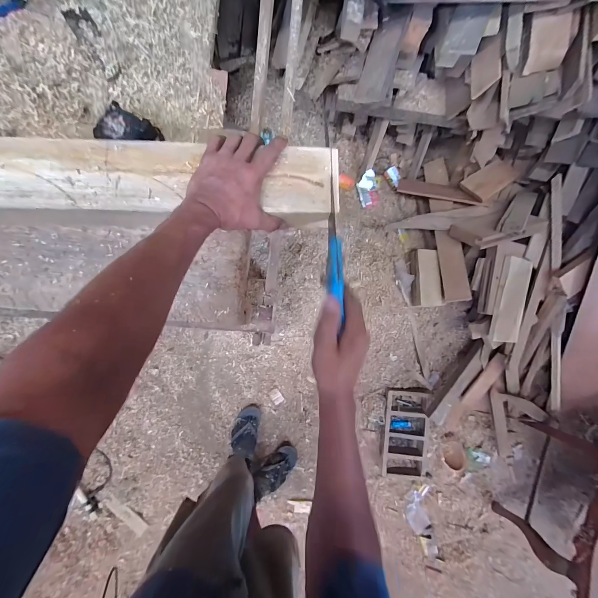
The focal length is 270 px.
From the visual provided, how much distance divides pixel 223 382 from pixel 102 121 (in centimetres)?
101.9

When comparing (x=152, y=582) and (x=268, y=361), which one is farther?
(x=268, y=361)

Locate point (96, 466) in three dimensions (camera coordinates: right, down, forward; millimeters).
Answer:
(-853, 707, 1141)

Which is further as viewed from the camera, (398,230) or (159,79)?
(398,230)

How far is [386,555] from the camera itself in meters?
1.161

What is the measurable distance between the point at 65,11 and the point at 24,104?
0.203m

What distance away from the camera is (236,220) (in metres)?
0.398

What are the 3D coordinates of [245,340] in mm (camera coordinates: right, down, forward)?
(-237, 183, 1197)

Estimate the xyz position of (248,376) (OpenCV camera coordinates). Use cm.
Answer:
(-22.7, 34.6, 121.4)

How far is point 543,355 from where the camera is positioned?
108.5 centimetres

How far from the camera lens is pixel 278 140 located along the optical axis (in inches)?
15.99

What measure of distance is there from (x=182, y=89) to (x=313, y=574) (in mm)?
802

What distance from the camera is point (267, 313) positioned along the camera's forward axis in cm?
56.2

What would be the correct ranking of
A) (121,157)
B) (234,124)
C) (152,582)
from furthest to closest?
(234,124)
(152,582)
(121,157)

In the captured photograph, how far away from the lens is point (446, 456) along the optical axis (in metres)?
1.215

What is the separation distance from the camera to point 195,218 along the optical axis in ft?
1.146

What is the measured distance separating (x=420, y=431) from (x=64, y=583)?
5.326 ft

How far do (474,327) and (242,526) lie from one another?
984mm

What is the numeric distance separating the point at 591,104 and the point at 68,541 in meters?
2.440

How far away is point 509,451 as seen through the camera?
1.162 meters

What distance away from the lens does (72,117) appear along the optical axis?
1.626ft

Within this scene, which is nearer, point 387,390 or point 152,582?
point 152,582

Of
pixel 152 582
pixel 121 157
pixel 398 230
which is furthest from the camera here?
pixel 398 230
